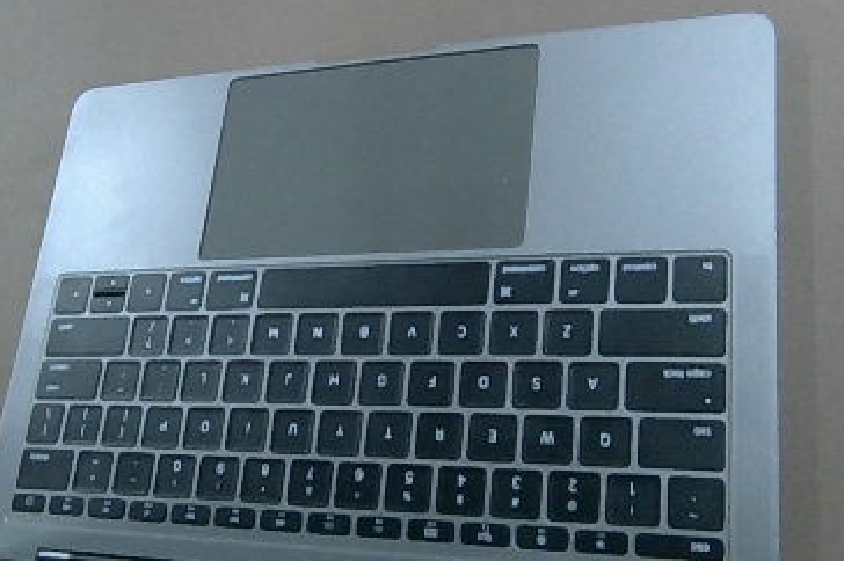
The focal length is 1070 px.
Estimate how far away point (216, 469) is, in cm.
40.2
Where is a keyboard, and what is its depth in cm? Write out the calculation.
Location: (462, 404)
Opposite edges: (369, 539), (374, 266)
Span in pixels = √((374 - 369)² + (539 - 266)²) = 273 px
Physical span ≈ 10.1 cm
Distance from the camera = focal length · physical span / span in pixels = 1070 · 10.1 / 273 = 39.6 cm
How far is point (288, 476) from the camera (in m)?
0.39
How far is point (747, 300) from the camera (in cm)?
34.9
